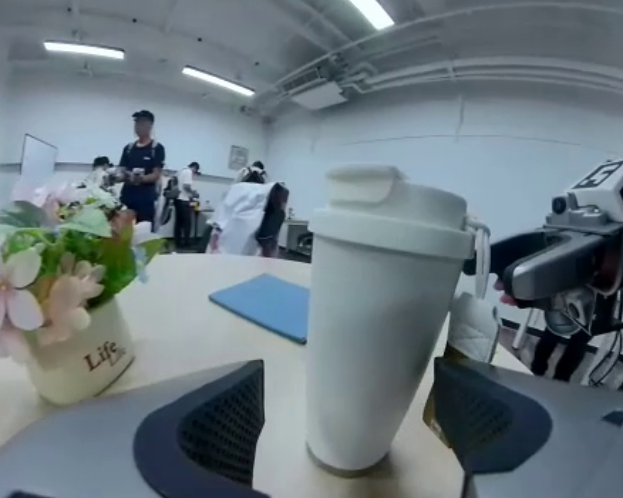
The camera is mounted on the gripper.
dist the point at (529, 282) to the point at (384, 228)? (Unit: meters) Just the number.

0.121

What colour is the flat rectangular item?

The flat rectangular item is blue.

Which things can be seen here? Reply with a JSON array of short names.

["white lidded cup", "potted flowers", "flat blue rectangular item", "table", "gripper jaws", "people", "ceiling lights"]

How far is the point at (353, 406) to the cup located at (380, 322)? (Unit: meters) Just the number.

0.055

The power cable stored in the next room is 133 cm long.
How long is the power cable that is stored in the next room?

The power cable is 133 cm long.

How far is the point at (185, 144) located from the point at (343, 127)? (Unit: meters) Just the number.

3.191

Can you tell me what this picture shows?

A gripper's two jaws are on either side of a white lidded cup on a table with a pot of flowers, and several people are in the room behind.

